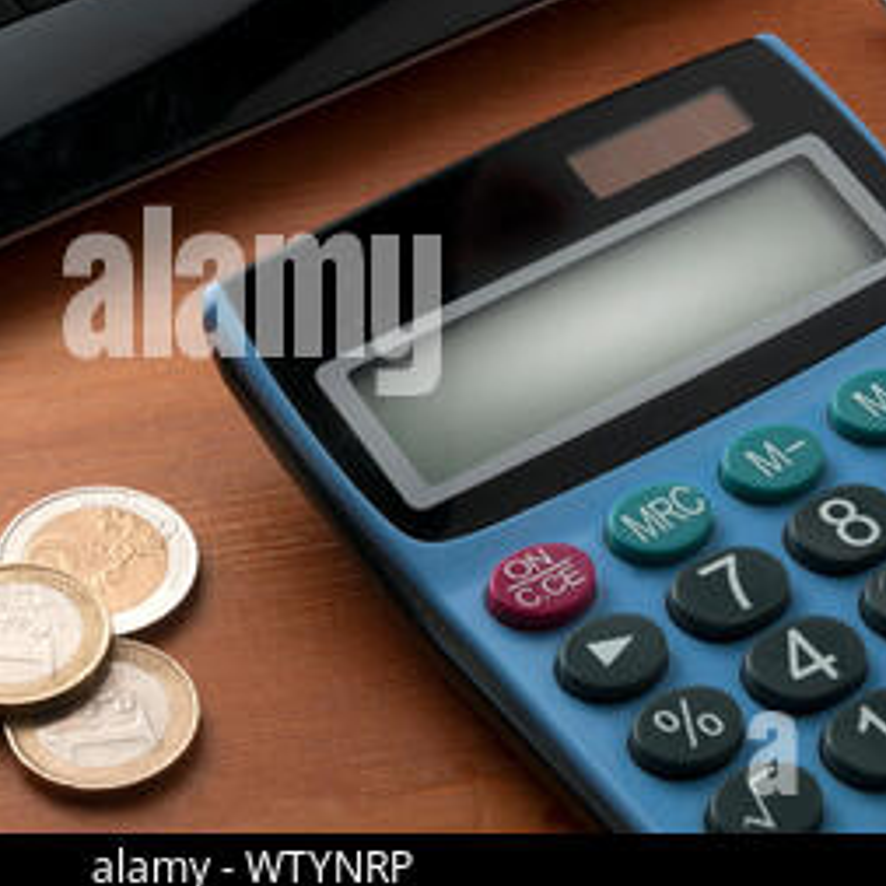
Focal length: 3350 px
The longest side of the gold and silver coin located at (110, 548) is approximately one inch.
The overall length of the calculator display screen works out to three inches.
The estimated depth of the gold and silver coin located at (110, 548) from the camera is seventeen inches.
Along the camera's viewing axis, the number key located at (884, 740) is fifteen inches out.
